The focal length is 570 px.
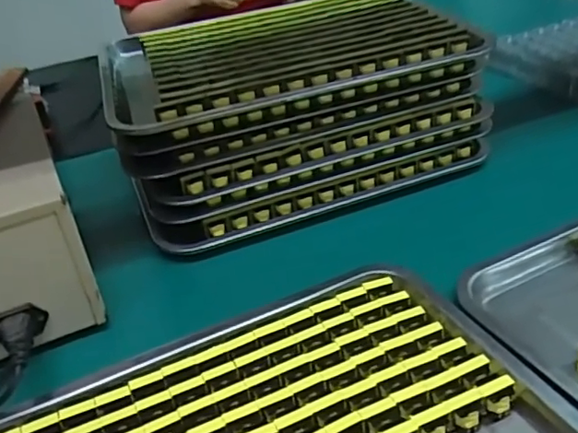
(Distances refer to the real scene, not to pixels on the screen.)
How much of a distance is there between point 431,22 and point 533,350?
0.370 meters

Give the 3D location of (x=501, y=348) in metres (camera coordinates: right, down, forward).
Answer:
(0.150, 0.093, 0.405)

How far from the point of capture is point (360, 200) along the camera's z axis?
2.042ft

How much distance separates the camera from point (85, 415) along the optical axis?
15.27 inches

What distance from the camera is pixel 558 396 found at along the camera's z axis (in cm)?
36.8

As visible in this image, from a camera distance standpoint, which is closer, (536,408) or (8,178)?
(536,408)

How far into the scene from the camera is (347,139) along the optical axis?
0.587m

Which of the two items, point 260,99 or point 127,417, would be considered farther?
point 260,99

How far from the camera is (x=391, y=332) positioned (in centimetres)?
42.5

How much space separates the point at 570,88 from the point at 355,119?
35.0 centimetres

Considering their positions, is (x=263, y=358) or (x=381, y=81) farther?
(x=381, y=81)

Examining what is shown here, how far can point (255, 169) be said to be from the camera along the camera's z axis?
1.862 feet

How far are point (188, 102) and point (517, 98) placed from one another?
0.499 metres

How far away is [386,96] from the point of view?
58.2cm

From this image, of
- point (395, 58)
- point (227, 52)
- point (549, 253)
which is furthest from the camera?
point (227, 52)

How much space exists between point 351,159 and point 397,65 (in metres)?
0.109

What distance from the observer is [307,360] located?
1.358 feet

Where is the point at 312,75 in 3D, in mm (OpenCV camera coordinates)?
(22, -135, 542)

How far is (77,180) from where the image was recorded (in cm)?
78.5

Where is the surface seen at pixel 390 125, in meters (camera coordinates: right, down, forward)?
(0.106, -0.095, 0.599)

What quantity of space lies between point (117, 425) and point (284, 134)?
0.318 metres

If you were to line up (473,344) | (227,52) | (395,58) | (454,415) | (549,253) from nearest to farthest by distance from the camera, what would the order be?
1. (454,415)
2. (473,344)
3. (549,253)
4. (395,58)
5. (227,52)

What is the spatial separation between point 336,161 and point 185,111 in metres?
0.169
